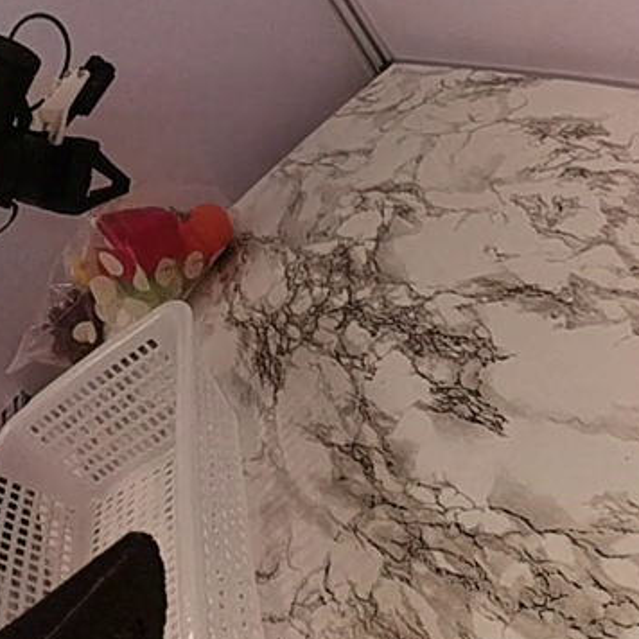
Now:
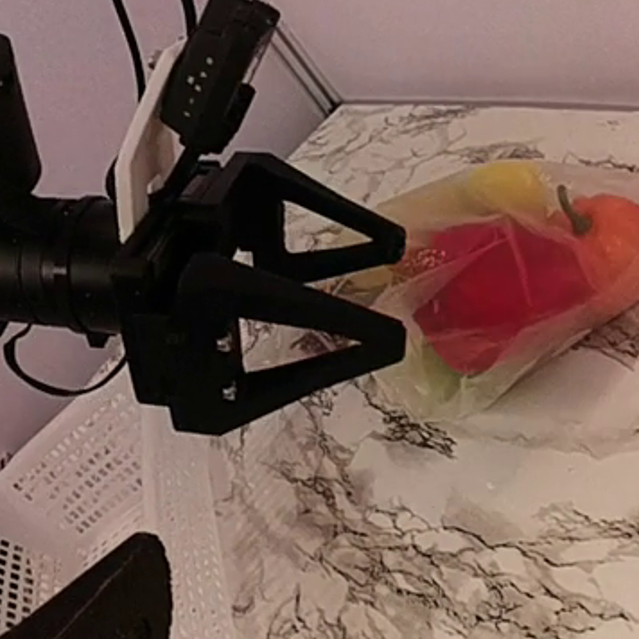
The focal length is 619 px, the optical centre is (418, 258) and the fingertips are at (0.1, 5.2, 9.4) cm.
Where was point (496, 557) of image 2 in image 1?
[544, 543]
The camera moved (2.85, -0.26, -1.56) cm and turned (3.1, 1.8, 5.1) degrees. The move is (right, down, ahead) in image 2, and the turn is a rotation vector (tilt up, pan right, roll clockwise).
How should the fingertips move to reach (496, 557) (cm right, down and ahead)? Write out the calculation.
In image 1: (544, 543)
Lens distortion: too large to triangulate
Depth ≈ 30.4 cm
Right of the camera ≈ 4.1 cm
Down from the camera ≈ 16.0 cm
Offset = (right, down, depth) - fingertips = (4.1, 16.0, 30.4) - (0.1, 5.2, 9.4) = (4.0, 10.8, 21.0) cm
Between the fingers? no
